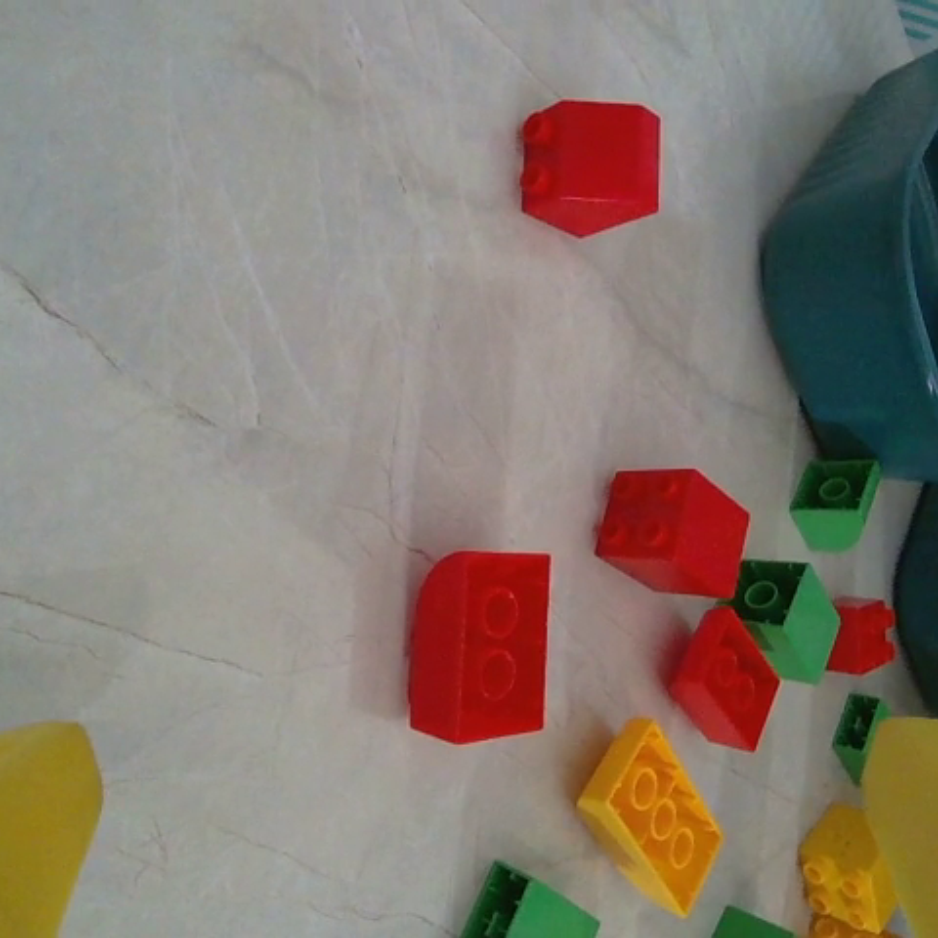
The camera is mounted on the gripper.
Input: Determine the physical width of the red lego at (591,151).
(1) 4.1 cm
(2) 8.0 cm
Output: (1) 4.1 cm
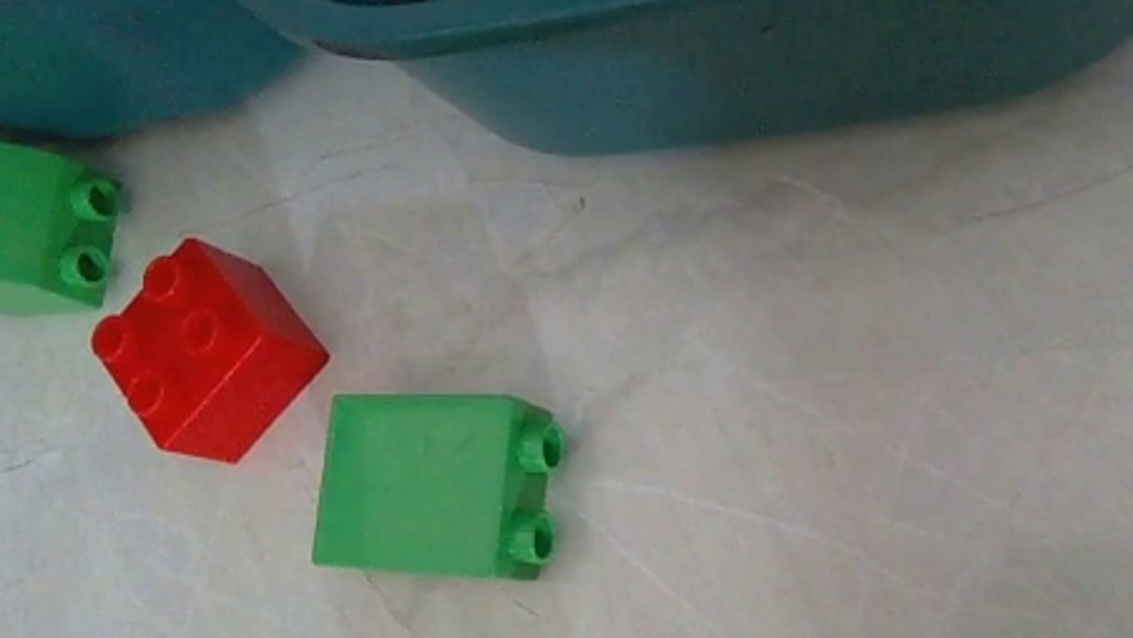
Input: Determine the physical width of the green lego at (433,486).
(1) 2.0 cm
(2) 4.0 cm
(3) 8.0 cm
Output: (2) 4.0 cm
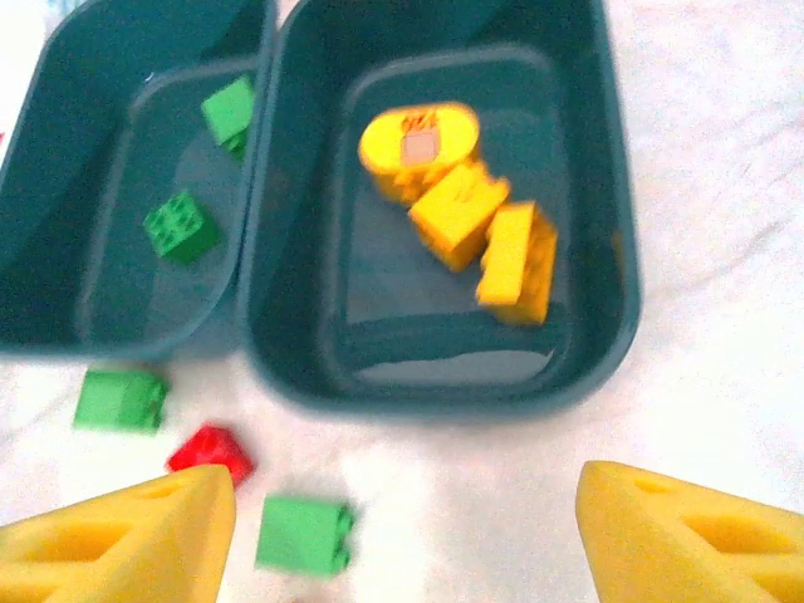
Input: Determine the physical width of the green brick at (303,533).
(1) 4.0 cm
(2) 6.2 cm
(3) 2.6 cm
(4) 1.7 cm
Output: (1) 4.0 cm
